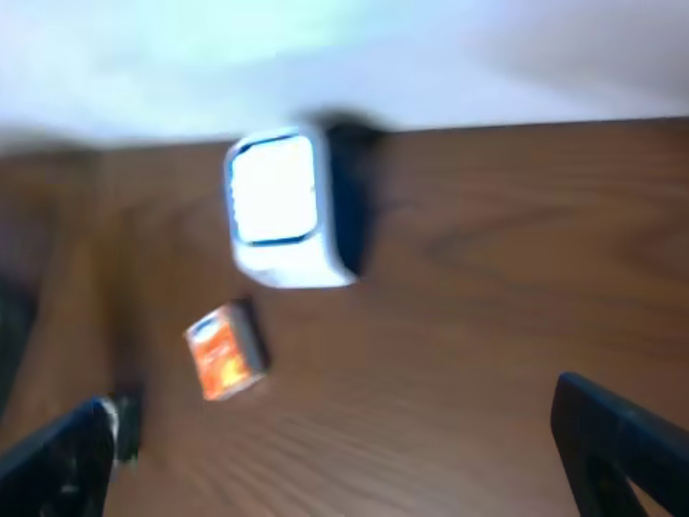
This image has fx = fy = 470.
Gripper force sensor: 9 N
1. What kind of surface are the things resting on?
a brown wood-grain surface
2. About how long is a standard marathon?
about 42 kilometres
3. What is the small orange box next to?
a white object with a bright square face
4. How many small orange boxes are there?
one
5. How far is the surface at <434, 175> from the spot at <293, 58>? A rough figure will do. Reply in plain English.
The distance separating the surface at <434, 175> and the spot at <293, 58> is roughly 15 cm.
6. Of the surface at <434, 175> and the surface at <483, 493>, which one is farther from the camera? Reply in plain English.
Ranking the surface at <483, 493> and the surface at <434, 175> by depth, the farther comes out as the surface at <434, 175>.
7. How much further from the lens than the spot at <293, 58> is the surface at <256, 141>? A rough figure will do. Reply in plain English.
From the camera, the surface at <256, 141> is more distant than the spot at <293, 58> by 5 cm.
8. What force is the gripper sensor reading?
9 N
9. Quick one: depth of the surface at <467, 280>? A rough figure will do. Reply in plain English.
Seen from the camera, the surface at <467, 280> lies at a depth of 37 cm.
